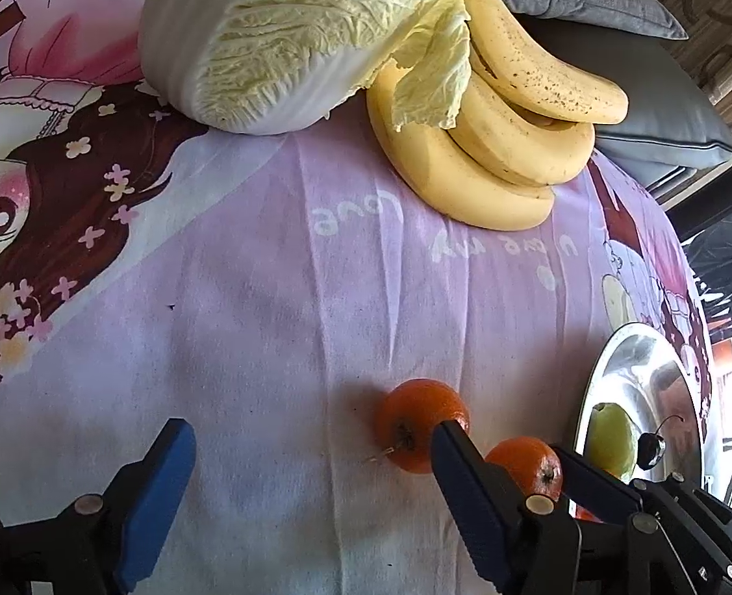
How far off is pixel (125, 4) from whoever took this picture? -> 18.6 cm
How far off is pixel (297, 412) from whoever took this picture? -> 14.3 cm
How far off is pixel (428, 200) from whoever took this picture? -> 21.2 cm
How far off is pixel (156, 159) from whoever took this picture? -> 15.5 cm
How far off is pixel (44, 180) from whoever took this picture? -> 12.5 cm
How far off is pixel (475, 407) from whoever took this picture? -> 18.1 cm
